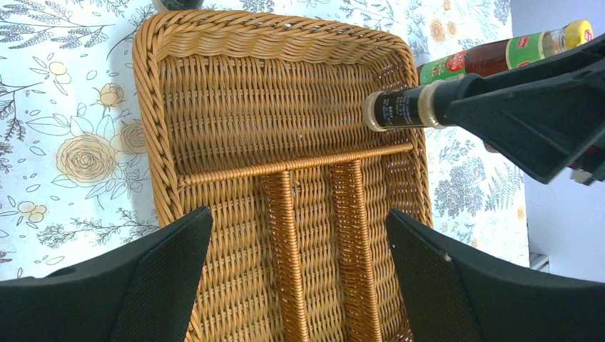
> Camera view: the cloth at x=76, y=197 left or right of the gripper?
A. right
B. left
B.
> Looking down the gripper's axis, how far ahead of the tips is the cloth at x=76, y=197?
A. 0.030 m
B. 0.016 m
C. 0.008 m
D. 0.058 m
D.
> Still short of the wicker tray at x=257, y=81 after the jaws advance 0.1 m straight ahead?
A. Yes
B. No
A.
> Check whether the end effector's approach axis comes within 0.038 m of the wicker tray at x=257, y=81.
A. No
B. Yes
A.
